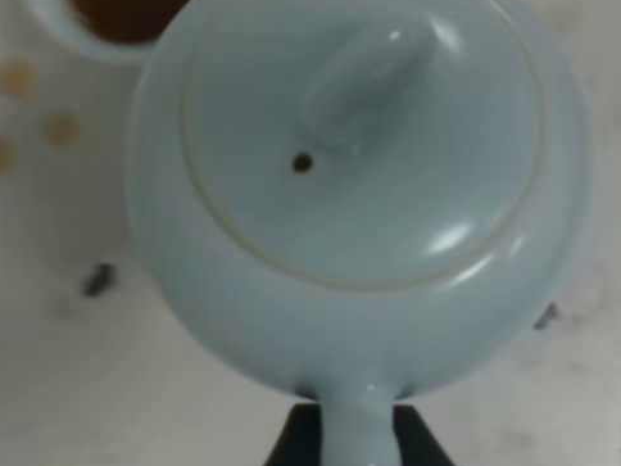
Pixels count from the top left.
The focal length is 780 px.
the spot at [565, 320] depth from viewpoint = 25.8 cm
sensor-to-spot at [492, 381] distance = 25.5 cm
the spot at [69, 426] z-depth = 25.1 cm
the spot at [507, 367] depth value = 25.6 cm
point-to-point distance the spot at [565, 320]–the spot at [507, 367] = 2.5 cm
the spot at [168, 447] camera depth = 25.1 cm
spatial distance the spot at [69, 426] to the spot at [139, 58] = 11.7 cm
